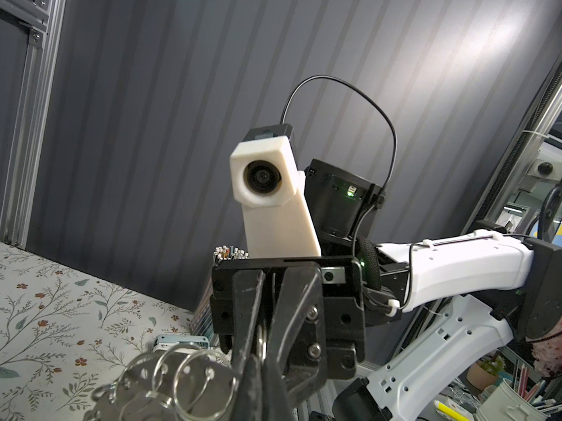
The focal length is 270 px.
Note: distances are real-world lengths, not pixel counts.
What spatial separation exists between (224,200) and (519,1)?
709 mm

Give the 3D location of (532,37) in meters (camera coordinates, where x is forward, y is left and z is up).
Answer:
(0.606, -0.509, 0.330)

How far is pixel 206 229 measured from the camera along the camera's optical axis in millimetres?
641

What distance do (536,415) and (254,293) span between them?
869 millimetres

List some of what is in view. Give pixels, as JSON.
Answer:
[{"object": "keyring", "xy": [141, 374]}]

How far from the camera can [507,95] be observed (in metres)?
0.626

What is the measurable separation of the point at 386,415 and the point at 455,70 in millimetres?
623

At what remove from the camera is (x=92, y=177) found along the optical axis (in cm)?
60.0

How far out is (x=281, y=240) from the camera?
18.6 centimetres

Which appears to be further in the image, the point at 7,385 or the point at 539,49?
the point at 539,49

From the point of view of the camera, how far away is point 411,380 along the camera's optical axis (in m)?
0.379

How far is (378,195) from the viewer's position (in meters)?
0.259

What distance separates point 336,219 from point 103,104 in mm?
591

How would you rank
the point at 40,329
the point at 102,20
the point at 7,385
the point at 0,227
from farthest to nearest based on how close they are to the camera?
the point at 0,227 > the point at 102,20 > the point at 40,329 > the point at 7,385

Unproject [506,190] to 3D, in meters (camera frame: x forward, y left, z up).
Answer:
(0.645, -0.495, 0.039)

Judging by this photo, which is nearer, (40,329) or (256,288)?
(256,288)

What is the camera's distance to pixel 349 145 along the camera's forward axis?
62.4 centimetres

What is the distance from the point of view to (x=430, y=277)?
31.1 cm
